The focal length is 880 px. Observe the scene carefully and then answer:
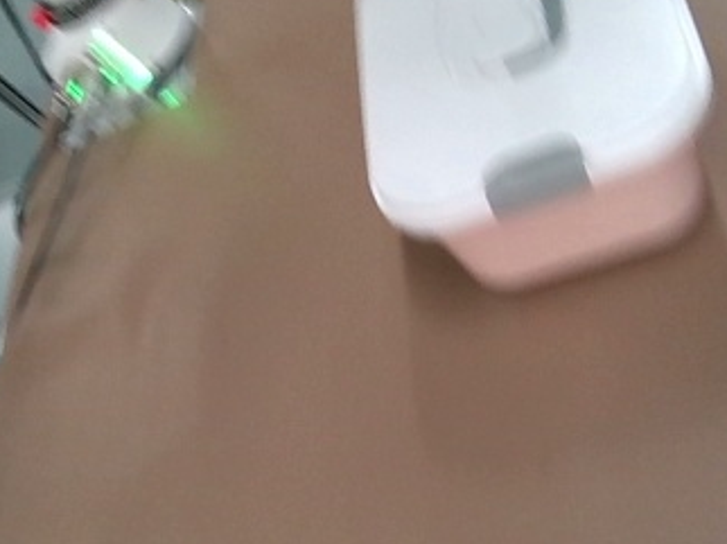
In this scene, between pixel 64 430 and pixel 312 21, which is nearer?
pixel 64 430

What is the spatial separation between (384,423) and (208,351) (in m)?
0.223

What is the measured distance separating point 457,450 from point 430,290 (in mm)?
151

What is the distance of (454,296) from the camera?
75.2cm

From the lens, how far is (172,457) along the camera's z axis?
31.95 inches

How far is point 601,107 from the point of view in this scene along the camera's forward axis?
582 mm

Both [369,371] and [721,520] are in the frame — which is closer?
[721,520]

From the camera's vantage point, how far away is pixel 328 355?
2.571ft

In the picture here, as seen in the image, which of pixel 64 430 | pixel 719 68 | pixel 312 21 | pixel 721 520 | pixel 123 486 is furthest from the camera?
pixel 312 21

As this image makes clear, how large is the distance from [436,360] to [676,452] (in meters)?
0.203

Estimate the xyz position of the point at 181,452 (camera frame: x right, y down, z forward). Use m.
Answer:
(-0.171, 0.170, 0.809)

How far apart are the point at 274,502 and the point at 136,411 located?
0.209 meters

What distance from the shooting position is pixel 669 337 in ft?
2.113

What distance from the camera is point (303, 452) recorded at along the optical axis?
744 mm

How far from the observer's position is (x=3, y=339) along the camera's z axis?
103.0 centimetres

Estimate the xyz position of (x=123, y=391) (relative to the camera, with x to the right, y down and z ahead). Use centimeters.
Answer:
(-24.9, 12.4, 88.7)

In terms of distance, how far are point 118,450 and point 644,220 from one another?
0.534 metres

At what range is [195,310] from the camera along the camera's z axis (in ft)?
2.937

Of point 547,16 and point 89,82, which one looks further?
point 89,82

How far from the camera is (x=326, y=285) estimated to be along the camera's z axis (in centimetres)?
82.7

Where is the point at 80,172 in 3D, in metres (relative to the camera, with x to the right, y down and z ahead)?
(-0.372, -0.130, 1.127)

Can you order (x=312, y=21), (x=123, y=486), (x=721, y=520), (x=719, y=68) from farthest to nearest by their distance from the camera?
1. (x=312, y=21)
2. (x=123, y=486)
3. (x=719, y=68)
4. (x=721, y=520)

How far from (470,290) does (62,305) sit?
51.5cm
